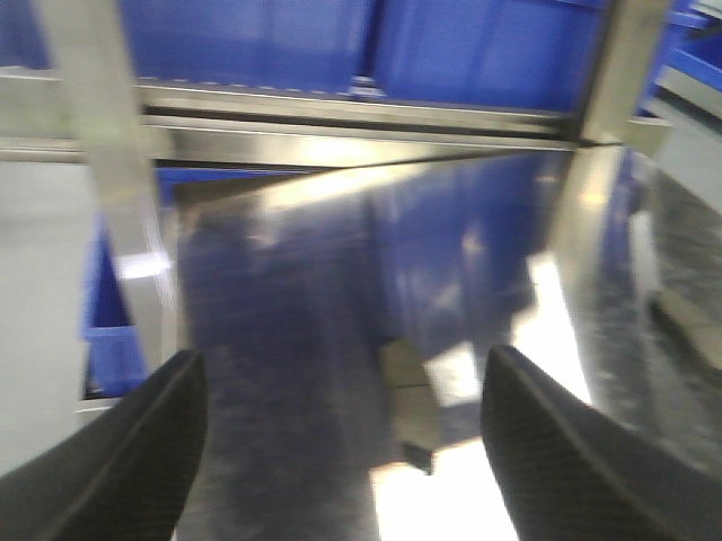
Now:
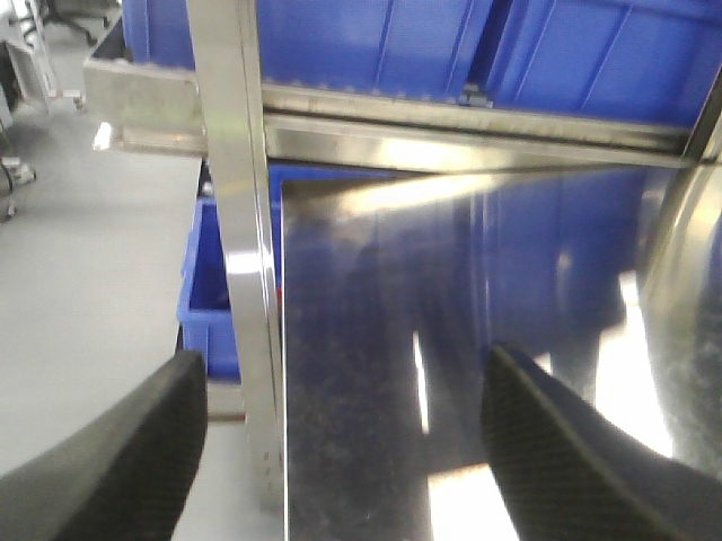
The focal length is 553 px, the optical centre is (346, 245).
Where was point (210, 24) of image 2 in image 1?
[71, 22]
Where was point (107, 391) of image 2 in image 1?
[15, 418]
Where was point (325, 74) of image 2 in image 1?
[214, 72]
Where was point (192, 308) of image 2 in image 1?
[98, 325]
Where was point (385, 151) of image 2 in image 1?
[278, 148]
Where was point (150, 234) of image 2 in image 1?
[56, 247]
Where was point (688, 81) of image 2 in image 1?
[570, 67]
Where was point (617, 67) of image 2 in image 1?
[503, 56]
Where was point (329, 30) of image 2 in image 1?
[214, 26]
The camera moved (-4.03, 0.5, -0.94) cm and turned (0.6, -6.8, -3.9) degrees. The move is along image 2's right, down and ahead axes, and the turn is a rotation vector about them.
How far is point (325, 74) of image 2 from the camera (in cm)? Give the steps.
Match in image 1: (214, 72)
Lens distortion: small
Without the rotation = (214, 72) rotated by (-0.6, 6.8, 3.9) degrees = (294, 75)
Parallax in x = 294 − 325 = -31 px
Pixels from centre = 294 − 346 = -52 px
Depth = (focal length × move right − pixels from centre × move ahead) ÷ parallax = (553 × (-4.03) − (-52) × (-0.94)) ÷ (-31) = (-2228.59 − 48.88) ÷ (-31) = -2277.47 ÷ (-31) = 73.5 cm
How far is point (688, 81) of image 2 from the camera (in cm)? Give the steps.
Match in image 1: (570, 67)
Lens distortion: small
Without the rotation = (570, 67) rotated by (-0.6, 6.8, 3.9) degrees = (662, 82)
Parallax in x = 662 − 688 = -26 px
Pixels from centre = 662 − 346 = 316 px
Depth = (focal length × move right − pixels from centre × move ahead) ÷ parallax = (553 × (-4.03) − 316 × (-0.94)) ÷ (-26) = (-2228.59 − (-297.04)) ÷ (-26) = -1931.55 ÷ (-26) = 74.3 cm
